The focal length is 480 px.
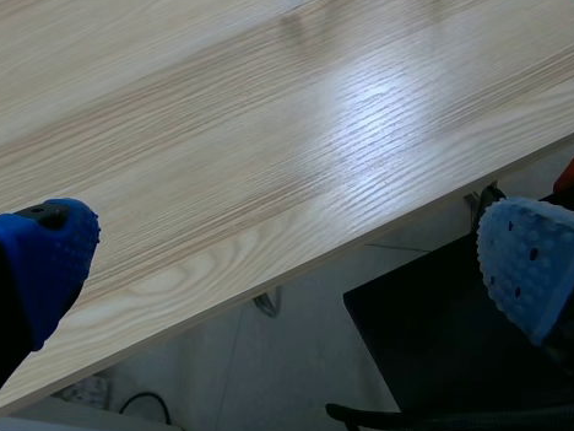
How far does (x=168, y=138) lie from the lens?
0.348m

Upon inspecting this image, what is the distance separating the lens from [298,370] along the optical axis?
0.969 meters

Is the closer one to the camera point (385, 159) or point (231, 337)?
point (385, 159)

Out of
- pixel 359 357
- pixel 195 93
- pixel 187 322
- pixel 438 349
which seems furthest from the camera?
pixel 359 357

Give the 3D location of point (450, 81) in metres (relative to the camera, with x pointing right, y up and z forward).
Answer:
(0.112, 0.092, 0.336)

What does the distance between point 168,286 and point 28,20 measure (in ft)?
1.048

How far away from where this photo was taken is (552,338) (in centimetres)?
9.2

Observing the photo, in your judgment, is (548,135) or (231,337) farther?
(231,337)

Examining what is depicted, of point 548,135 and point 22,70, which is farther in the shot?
point 22,70

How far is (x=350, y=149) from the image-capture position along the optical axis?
0.323m

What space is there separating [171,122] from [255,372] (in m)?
0.733

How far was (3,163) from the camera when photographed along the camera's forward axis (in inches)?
14.16

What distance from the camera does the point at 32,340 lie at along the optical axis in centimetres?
9.1

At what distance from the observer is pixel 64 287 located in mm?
97

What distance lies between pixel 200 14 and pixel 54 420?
0.441 metres

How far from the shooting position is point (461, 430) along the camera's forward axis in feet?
1.402

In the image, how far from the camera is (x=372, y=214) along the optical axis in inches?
11.81

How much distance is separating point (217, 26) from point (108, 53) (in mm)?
97

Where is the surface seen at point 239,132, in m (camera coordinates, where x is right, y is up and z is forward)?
(-0.034, 0.060, 0.342)

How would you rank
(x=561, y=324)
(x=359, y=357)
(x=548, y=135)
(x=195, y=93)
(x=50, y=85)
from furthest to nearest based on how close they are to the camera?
(x=359, y=357)
(x=50, y=85)
(x=195, y=93)
(x=548, y=135)
(x=561, y=324)

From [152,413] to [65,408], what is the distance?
479 mm

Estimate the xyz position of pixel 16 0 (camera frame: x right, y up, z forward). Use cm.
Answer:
(-26.9, 21.4, 45.1)

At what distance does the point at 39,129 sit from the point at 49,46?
0.315ft
